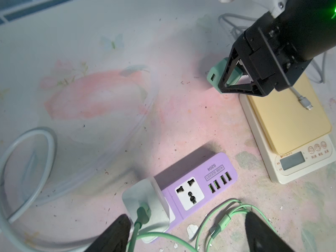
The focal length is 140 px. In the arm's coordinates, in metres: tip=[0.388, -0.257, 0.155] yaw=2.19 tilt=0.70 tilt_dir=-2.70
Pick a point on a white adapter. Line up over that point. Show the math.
White adapter: pixel (155, 196)
Going straight down, the gripper lands at: (175, 190)
Offset right in the image ~ -0.025 m
Offset up in the image ~ 0.002 m
Image right, in the arm's axes = (cos(yaw), sin(yaw)) = (cos(2.19), sin(2.19)) = (-0.580, 0.814)
Image up, in the arm's axes = (-sin(yaw), cos(yaw)) = (-0.814, -0.580)
Move = offset right * image right + offset up * image up = -0.025 * (-0.580, 0.814) + 0.002 * (-0.814, -0.580) = (0.013, -0.022) m
New position = tip + move = (0.388, -0.257) + (0.013, -0.022) = (0.401, -0.279) m
Length of the move = sqrt(0.013**2 + (-0.022)**2) = 0.026 m
Lined up before moving (within 0.02 m)? 0.026 >= 0.02, so no
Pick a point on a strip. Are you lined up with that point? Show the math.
Strip: pixel (197, 185)
Going straight down, the gripper lands at: (175, 190)
Offset right in the image ~ 0.033 m
Offset up in the image ~ 0.006 m
Image right, in the arm's axes = (cos(yaw), sin(yaw)) = (cos(2.19), sin(2.19)) = (-0.580, 0.814)
Image up, in the arm's axes = (-sin(yaw), cos(yaw)) = (-0.814, -0.580)
Move = offset right * image right + offset up * image up = 0.033 * (-0.580, 0.814) + 0.006 * (-0.814, -0.580) = (-0.024, 0.023) m
New position = tip + move = (0.388, -0.257) + (-0.024, 0.023) = (0.364, -0.234) m
Length of the move = sqrt((-0.024)**2 + 0.023**2) = 0.033 m
Lined up (within 0.02 m)? 0.033 >= 0.02, so no
